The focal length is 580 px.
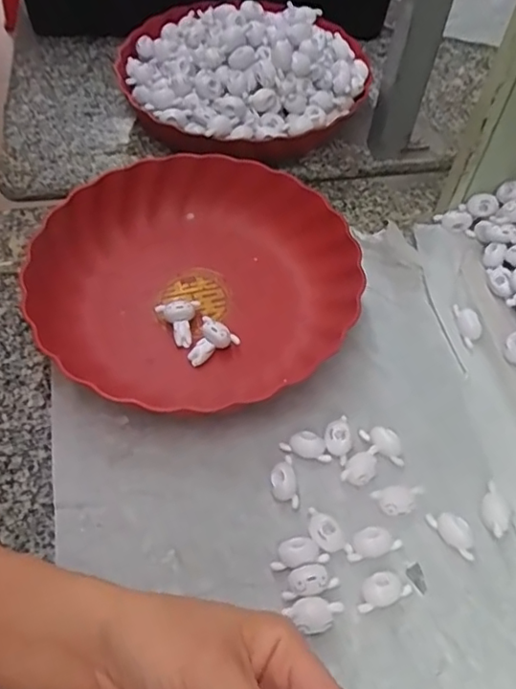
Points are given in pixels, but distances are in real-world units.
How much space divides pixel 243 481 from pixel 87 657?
0.518 ft

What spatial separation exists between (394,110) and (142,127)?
254mm

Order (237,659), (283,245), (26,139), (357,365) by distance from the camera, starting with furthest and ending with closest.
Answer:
(26,139) > (283,245) > (357,365) > (237,659)

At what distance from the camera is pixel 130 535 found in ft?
1.18

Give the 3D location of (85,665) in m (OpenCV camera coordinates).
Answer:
(-0.073, 0.136, 0.243)

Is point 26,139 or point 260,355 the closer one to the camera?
point 260,355

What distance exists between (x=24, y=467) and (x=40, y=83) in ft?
1.54

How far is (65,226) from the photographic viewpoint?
461 mm

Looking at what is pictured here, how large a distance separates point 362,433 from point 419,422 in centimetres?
4.4

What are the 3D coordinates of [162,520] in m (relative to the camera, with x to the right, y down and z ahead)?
(-0.061, 0.111, 0.366)

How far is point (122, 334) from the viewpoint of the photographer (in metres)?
0.44

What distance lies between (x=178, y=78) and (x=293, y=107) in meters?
0.11

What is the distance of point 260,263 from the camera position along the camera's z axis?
1.627ft

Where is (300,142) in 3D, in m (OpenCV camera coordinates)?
(0.038, -0.184, 0.530)

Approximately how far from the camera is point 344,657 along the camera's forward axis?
32.9cm

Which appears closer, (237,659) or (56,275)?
(237,659)

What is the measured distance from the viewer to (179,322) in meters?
0.44

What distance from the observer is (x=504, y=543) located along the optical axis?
369 millimetres

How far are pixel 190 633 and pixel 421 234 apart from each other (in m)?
0.37

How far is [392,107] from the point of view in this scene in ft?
1.77

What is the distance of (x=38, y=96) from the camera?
24.62 inches

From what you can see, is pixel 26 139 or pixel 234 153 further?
pixel 26 139

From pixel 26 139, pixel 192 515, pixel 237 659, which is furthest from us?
pixel 26 139
